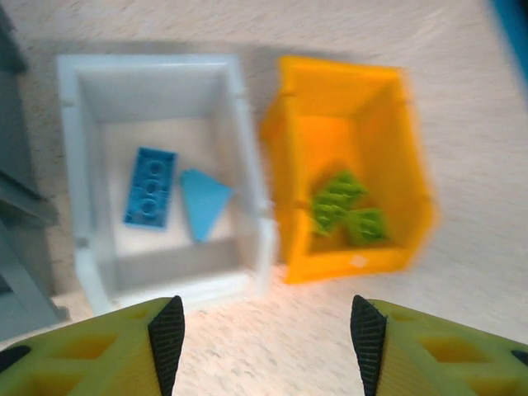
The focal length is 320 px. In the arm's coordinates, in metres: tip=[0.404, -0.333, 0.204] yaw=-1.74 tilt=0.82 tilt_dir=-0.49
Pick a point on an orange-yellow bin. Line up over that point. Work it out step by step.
Orange-yellow bin: pixel (297, 165)
Going straight down, the gripper lands at: (202, 303)
Gap right in the image ≈ 0.058 m
Gap up in the image ≈ 0.096 m
Image right, in the arm's axes = (cos(yaw), sin(yaw)) = (cos(-1.74), sin(-1.74)) = (-0.168, -0.986)
Image up, in the arm's axes = (-sin(yaw), cos(yaw)) = (0.986, -0.168)
Move = gap right * image right + gap up * image up = 0.058 * (-0.168, -0.986) + 0.096 * (0.986, -0.168) = (0.085, -0.073) m
New position = tip + move = (0.404, -0.333) + (0.085, -0.073) = (0.489, -0.406) m
Length of the move = sqrt(0.085^2 + (-0.073)^2) = 0.112 m
Lined up already (within 0.02 m)? 0.112 >= 0.02, so no
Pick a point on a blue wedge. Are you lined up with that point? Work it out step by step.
Blue wedge: pixel (202, 204)
Going straight down, the gripper lands at: (202, 303)
Gap right in the image ≈ -0.004 m
Gap up in the image ≈ 0.073 m
Image right, in the arm's axes = (cos(yaw), sin(yaw)) = (cos(-1.74), sin(-1.74)) = (-0.168, -0.986)
Image up, in the arm's axes = (-sin(yaw), cos(yaw)) = (0.986, -0.168)
Move = gap right * image right + gap up * image up = -0.004 * (-0.168, -0.986) + 0.073 * (0.986, -0.168) = (0.073, -0.008) m
New position = tip + move = (0.404, -0.333) + (0.073, -0.008) = (0.477, -0.341) m
Length of the move = sqrt(0.073^2 + (-0.008)^2) = 0.073 m
Lined up (within 0.02 m)? 0.073 >= 0.02, so no
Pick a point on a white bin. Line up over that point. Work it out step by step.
White bin: pixel (87, 248)
Going straight down, the gripper lands at: (202, 303)
Gap right in the image ≈ -0.072 m
Gap up in the image ≈ 0.030 m
Image right, in the arm's axes = (cos(yaw), sin(yaw)) = (cos(-1.74), sin(-1.74)) = (-0.168, -0.986)
Image up, in the arm's axes = (-sin(yaw), cos(yaw)) = (0.986, -0.168)
Move = gap right * image right + gap up * image up = -0.072 * (-0.168, -0.986) + 0.030 * (0.986, -0.168) = (0.042, 0.066) m
New position = tip + move = (0.404, -0.333) + (0.042, 0.066) = (0.446, -0.267) m
Length of the move = sqrt(0.042^2 + 0.066^2) = 0.078 m
Lined up already (within 0.02 m)? 0.078 >= 0.02, so no
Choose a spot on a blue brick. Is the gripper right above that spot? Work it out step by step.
Blue brick: pixel (150, 186)
Going straight down, the gripper lands at: (202, 303)
Gap right in the image ≈ -0.044 m
Gap up in the image ≈ 0.088 m
Image right, in the arm's axes = (cos(yaw), sin(yaw)) = (cos(-1.74), sin(-1.74)) = (-0.168, -0.986)
Image up, in the arm's axes = (-sin(yaw), cos(yaw)) = (0.986, -0.168)
Move = gap right * image right + gap up * image up = -0.044 * (-0.168, -0.986) + 0.088 * (0.986, -0.168) = (0.094, 0.029) m
New position = tip + move = (0.404, -0.333) + (0.094, 0.029) = (0.498, -0.304) m
Length of the move = sqrt(0.094^2 + 0.029^2) = 0.098 m
Lined up (within 0.02 m)? 0.098 >= 0.02, so no
